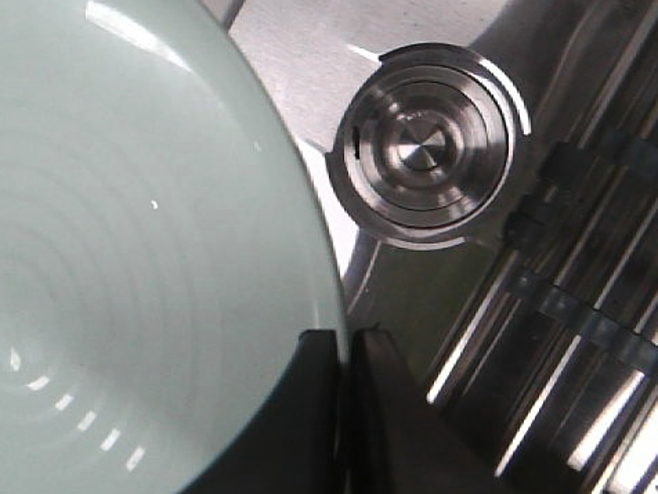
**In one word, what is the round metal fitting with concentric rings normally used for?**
Draining

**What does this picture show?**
A close-up of a large, smooth, pale grey-green rounded object beside a round metal drain, with a rack of metal bars on the right and a dark gripper at the bottom.

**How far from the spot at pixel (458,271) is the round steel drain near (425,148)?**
8.1 cm.

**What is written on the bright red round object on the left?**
It's pale grey-green, with no visible writing.

